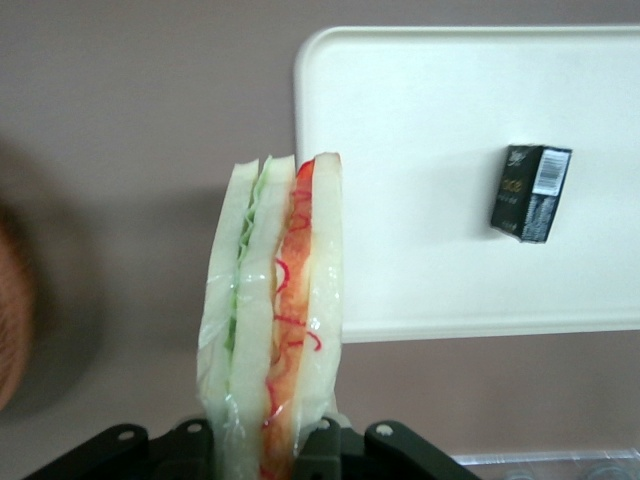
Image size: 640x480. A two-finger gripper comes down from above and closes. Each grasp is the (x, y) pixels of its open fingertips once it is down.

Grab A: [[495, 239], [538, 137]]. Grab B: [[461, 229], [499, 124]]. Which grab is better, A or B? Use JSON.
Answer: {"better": "A", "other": "misses"}

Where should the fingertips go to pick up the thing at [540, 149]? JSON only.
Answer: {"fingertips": [[510, 242], [536, 138]]}

